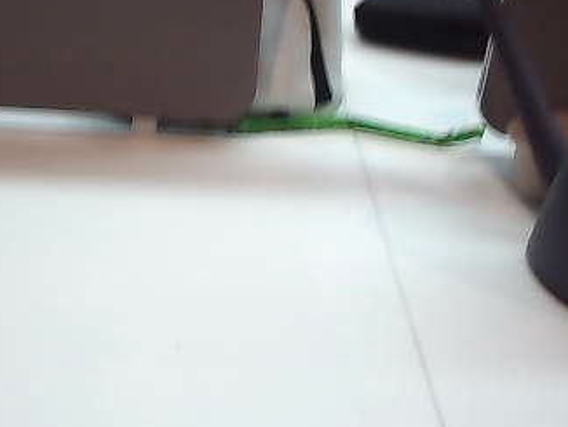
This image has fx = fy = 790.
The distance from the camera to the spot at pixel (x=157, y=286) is 20.5 in.
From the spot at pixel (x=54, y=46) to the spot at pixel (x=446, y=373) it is 17.0 in.
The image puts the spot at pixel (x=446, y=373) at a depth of 18.6 in.
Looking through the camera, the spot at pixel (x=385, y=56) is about 40.0 in away.
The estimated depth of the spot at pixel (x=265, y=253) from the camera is 22.5 in.
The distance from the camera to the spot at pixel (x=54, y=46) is 26.8 in.
